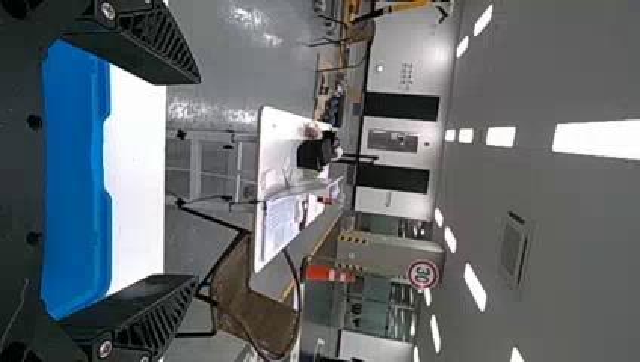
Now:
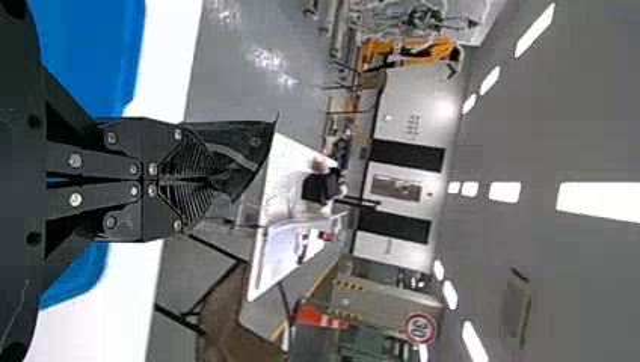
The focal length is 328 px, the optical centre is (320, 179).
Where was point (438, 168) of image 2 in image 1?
[434, 116]
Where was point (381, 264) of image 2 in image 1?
[382, 216]
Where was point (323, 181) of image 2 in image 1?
[318, 147]
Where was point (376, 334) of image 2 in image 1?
[382, 281]
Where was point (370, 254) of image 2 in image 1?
[371, 207]
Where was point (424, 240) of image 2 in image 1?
[424, 190]
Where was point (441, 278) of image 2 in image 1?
[441, 225]
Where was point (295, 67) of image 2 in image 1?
[278, 25]
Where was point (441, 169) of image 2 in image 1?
[437, 117]
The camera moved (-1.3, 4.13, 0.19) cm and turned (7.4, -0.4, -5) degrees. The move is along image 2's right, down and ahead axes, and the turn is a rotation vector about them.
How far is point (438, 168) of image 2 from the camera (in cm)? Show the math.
Match in image 1: (434, 116)
Lens distortion: small
Corrected for the turn = (434, 116) rotated by (-7.4, 0.4, 5) degrees = (438, 169)
Disparity in y = 169 - 168 = 1 px, too small to triangulate
Depth ≈ 910.1 cm
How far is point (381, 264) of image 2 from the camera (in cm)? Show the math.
Match in image 1: (382, 216)
Lens distortion: small
Corrected for the turn = (382, 216) rotated by (-7.4, 0.4, 5) degrees = (380, 265)
Disparity in x = 380 - 381 = -1 px, too small to triangulate
Depth ≈ 935.0 cm
